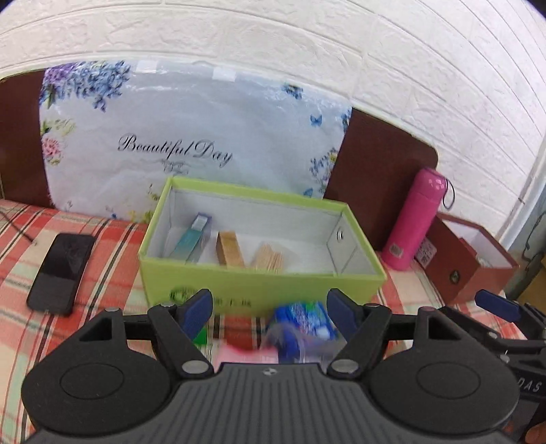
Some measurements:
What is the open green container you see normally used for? It is normally used for holding and storing small items.
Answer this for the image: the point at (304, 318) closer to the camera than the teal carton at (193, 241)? yes
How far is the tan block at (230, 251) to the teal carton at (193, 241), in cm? Straight line: 5.2 centimeters.
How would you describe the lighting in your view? Bright and fairly even
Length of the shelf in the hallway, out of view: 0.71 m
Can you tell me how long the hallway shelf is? The hallway shelf is 0.71 m long.
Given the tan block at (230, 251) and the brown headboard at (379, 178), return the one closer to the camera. The tan block, I think.
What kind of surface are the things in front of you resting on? They are resting on a patterned fabric cover that looks like bedding.
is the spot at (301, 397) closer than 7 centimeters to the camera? yes
